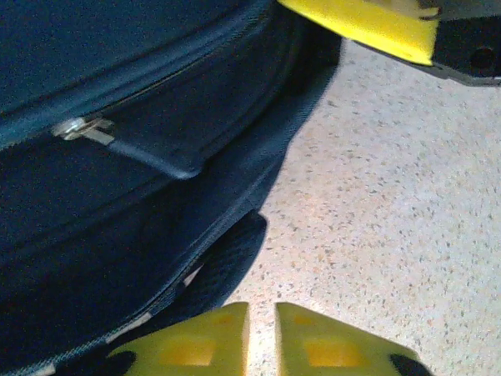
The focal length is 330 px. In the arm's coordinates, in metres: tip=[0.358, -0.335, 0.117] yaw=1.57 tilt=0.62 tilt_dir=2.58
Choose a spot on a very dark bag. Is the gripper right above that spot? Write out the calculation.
Very dark bag: pixel (117, 209)
Where the gripper would land: (200, 265)
Gap right in the image: about -0.041 m
Gap up in the image: about 0.031 m
Image right, in the arm's axes = (cos(yaw), sin(yaw)) = (cos(1.57), sin(1.57)) = (0.001, 1.000)
Image up, in the arm's axes = (-sin(yaw), cos(yaw)) = (-1.000, 0.001)
Move = gap right * image right + gap up * image up = -0.041 * (0.001, 1.000) + 0.031 * (-1.000, 0.001) = (-0.031, -0.041) m
Target = tip + move = (0.358, -0.335) + (-0.031, -0.041) = (0.327, -0.376) m
Length of the move = sqrt((-0.031)^2 + (-0.041)^2) = 0.051 m
Lined up (within 0.02 m)? 0.051 >= 0.02, so no
